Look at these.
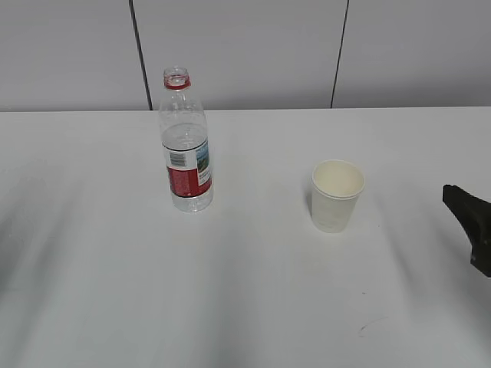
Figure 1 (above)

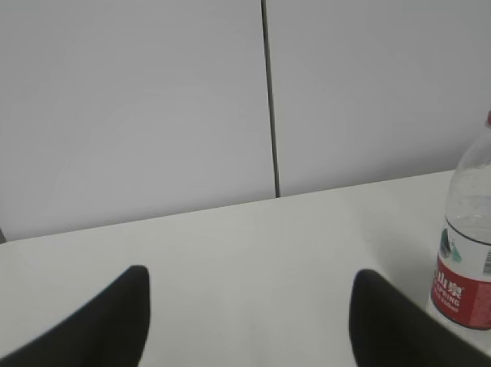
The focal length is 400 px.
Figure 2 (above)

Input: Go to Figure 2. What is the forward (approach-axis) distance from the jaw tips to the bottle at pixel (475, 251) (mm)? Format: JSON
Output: {"estimate_mm": 157}
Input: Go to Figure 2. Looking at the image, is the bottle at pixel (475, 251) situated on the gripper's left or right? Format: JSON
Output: {"estimate": "right"}
